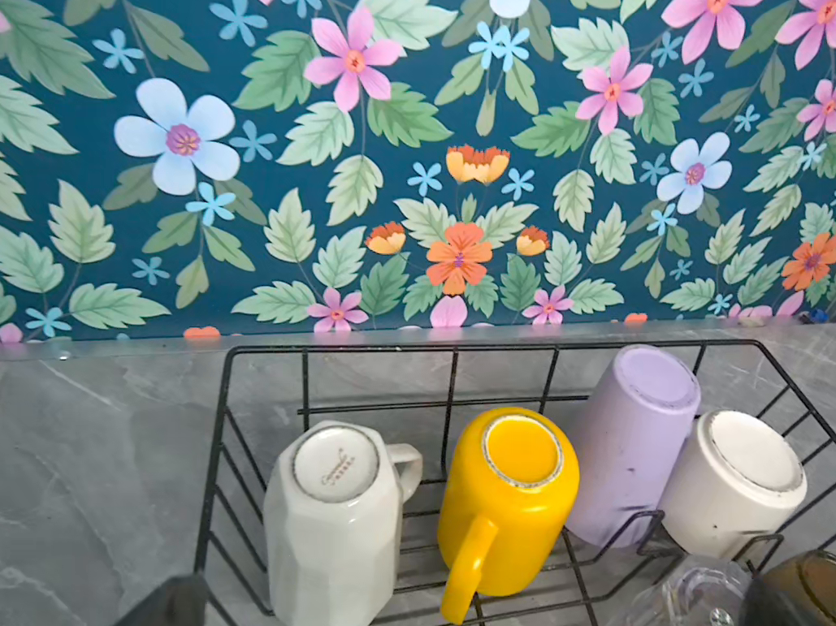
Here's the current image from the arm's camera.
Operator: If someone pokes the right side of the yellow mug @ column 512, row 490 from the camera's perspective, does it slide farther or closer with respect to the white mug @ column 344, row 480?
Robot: Closer.
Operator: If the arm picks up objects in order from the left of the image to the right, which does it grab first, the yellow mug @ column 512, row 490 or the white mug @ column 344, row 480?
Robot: The white mug.
